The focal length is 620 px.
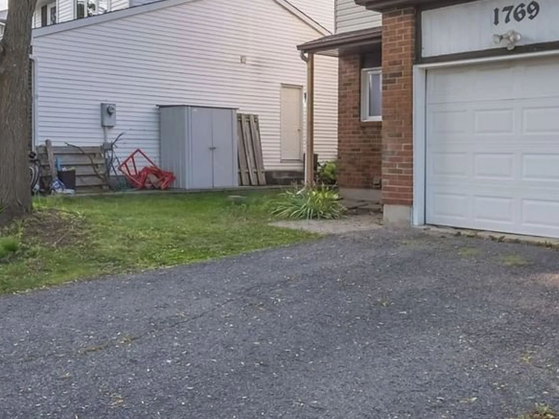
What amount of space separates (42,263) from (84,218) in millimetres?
2226

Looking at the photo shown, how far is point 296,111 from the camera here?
19258 mm

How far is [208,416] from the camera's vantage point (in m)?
3.35

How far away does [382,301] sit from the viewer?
18.0ft

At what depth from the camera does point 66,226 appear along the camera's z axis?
7800 mm

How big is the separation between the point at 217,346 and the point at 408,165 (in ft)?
17.4

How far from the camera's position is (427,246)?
7753 mm

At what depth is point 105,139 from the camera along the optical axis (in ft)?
49.1

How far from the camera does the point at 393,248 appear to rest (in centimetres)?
762

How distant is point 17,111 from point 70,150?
684cm

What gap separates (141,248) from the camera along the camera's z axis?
7.47 m

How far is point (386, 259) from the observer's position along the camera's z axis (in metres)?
7.02

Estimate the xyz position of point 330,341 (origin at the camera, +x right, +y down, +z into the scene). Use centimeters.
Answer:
(29, 86, 453)

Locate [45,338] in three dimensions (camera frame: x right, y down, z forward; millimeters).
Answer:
(-1705, 895, 4398)

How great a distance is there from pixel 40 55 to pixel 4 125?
6.77 metres

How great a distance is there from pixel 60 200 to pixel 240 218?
4.31m

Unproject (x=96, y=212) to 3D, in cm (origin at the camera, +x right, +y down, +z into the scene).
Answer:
(-320, 1, 1035)

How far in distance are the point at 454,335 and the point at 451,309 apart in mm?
646
